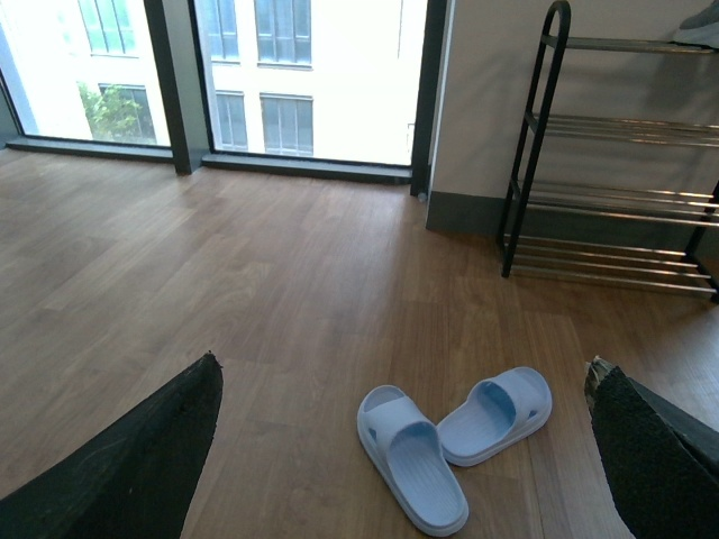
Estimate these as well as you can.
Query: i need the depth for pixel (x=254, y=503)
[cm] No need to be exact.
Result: Around 60 centimetres
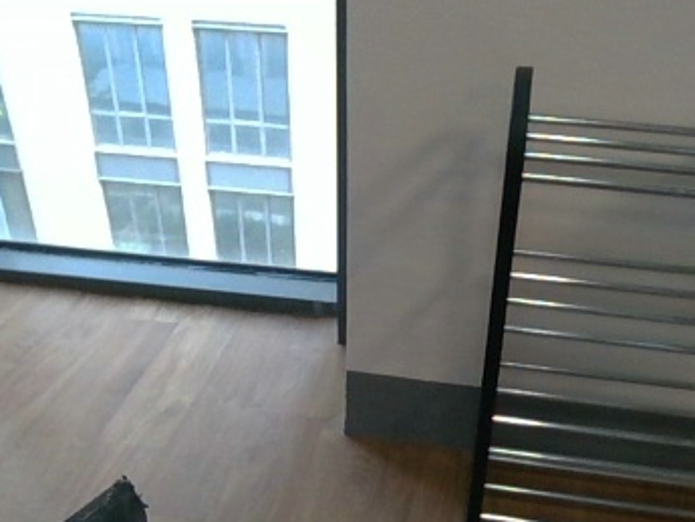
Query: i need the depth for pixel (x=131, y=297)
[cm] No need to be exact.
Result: Around 149 centimetres
